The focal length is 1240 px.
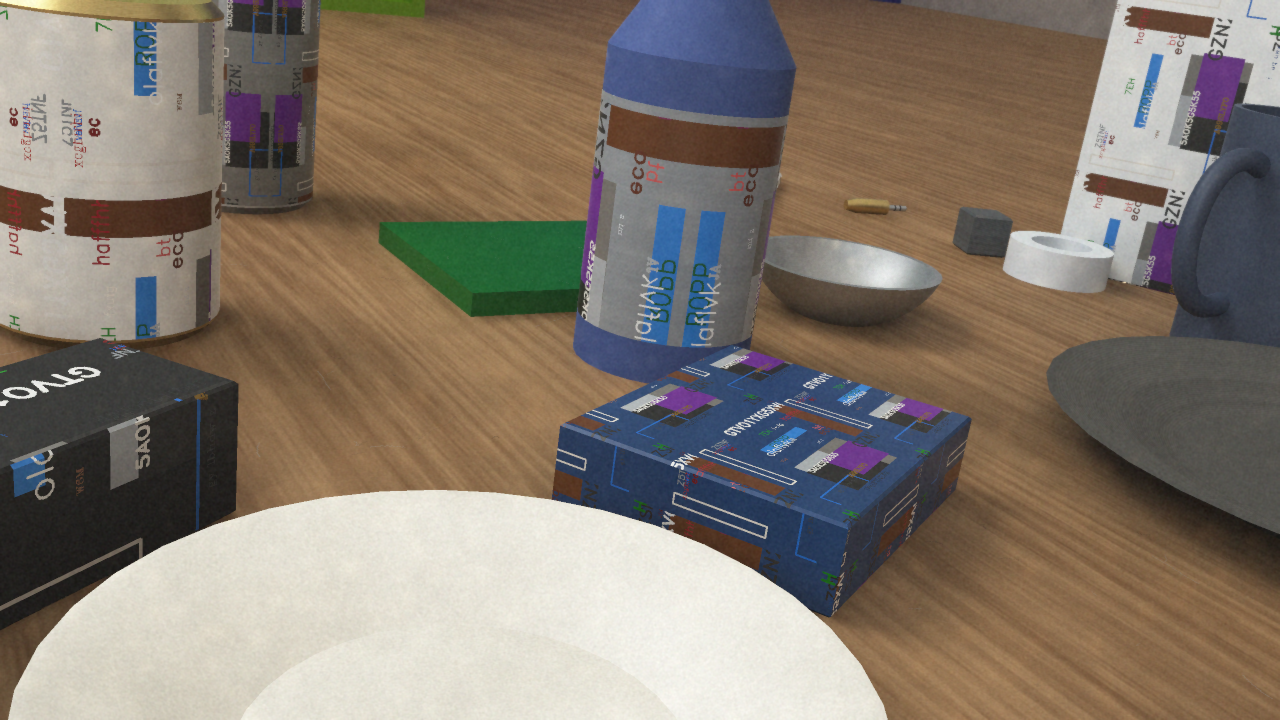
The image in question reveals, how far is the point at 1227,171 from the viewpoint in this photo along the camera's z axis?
0.52 m

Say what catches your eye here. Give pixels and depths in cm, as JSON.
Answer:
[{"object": "bowl", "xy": [847, 270], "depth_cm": 58.0}, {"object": "box", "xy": [768, 467], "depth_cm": 31.7}]

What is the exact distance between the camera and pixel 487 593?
274 millimetres

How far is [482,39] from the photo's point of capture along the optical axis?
149.2 cm

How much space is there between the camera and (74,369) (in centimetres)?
29.3

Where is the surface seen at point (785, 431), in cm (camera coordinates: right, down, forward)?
(4.0, 2.0, 34.2)

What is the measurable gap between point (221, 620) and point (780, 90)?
258 mm

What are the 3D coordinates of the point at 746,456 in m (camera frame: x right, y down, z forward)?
(0.028, 0.025, 0.322)

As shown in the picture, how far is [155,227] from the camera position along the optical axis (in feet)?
1.29

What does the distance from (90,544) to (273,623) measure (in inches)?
1.94

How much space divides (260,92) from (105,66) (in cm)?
20.0

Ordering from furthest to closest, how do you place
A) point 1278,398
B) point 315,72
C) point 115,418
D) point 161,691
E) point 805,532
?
point 315,72
point 1278,398
point 805,532
point 115,418
point 161,691

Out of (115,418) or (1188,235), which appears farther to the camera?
(1188,235)

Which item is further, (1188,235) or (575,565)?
(1188,235)

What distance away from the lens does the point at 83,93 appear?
369 millimetres

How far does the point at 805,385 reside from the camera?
14.95 inches

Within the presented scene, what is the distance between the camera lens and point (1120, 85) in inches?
26.15

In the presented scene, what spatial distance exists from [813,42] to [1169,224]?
5.190 ft
